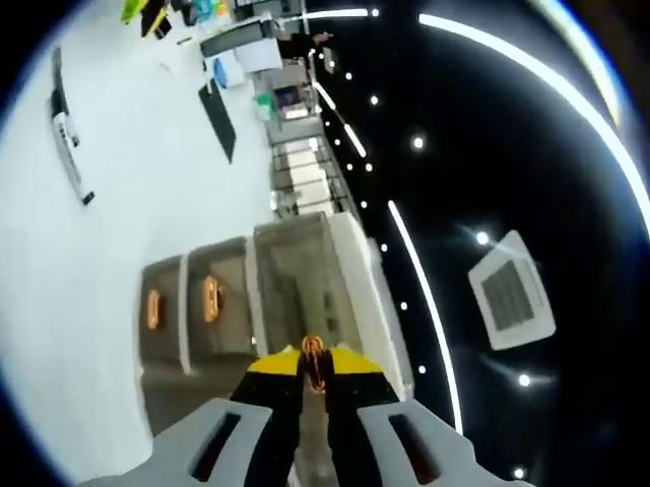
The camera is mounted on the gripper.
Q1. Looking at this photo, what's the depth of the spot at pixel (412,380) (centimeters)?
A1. 429.4 centimeters or so.

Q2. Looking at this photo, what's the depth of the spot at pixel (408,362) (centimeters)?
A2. 447.0 centimeters or so.

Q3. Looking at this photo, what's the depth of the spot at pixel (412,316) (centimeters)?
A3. 441.1 centimeters or so.

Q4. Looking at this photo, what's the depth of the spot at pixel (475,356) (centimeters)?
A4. 223.3 centimeters or so.

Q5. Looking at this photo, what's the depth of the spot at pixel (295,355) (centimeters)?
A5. 9.7 centimeters or so.

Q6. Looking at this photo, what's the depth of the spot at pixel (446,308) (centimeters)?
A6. 296.7 centimeters or so.

